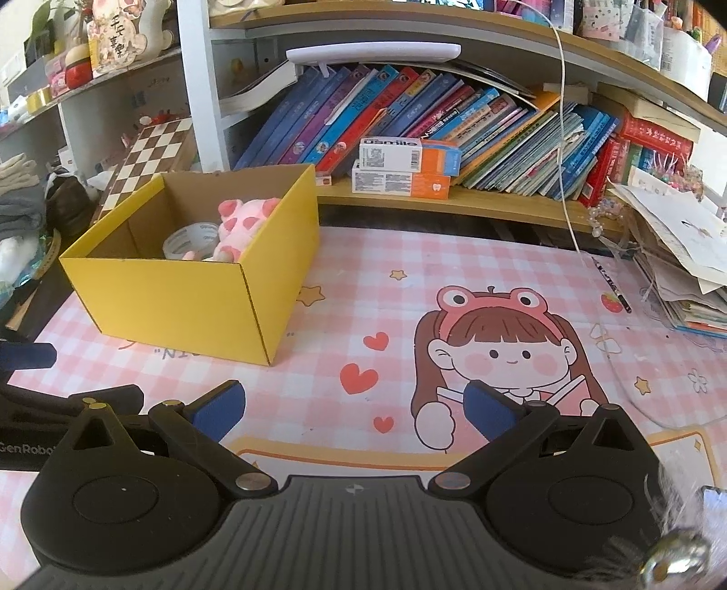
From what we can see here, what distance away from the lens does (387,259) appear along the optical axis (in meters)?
0.432

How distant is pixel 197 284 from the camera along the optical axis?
24.8cm

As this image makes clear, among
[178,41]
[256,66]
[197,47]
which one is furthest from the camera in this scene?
[256,66]

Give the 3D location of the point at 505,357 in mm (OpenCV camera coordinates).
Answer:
(153, 55, 311)

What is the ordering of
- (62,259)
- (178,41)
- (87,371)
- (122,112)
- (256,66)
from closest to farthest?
(62,259) → (87,371) → (178,41) → (256,66) → (122,112)

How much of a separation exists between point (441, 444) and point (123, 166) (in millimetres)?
623

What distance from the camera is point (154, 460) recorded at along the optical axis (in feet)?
0.184

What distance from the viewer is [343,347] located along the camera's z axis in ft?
1.070

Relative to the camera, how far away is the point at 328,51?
12.64 inches

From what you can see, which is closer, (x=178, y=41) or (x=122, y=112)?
(x=178, y=41)

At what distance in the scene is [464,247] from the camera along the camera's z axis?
0.454 meters

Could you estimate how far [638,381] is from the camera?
0.270m

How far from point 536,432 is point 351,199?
1.504ft

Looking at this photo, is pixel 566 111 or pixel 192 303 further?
pixel 566 111

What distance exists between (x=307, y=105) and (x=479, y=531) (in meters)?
0.550

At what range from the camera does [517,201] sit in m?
0.490

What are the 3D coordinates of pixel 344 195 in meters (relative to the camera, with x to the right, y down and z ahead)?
(-0.011, -0.158, 0.488)

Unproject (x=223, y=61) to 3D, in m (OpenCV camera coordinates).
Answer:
(-0.217, -0.407, 0.436)

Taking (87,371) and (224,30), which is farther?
(224,30)

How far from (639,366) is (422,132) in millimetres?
442

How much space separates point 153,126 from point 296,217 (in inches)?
16.09

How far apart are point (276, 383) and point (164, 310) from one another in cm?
12.5

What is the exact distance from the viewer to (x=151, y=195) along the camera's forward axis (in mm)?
395
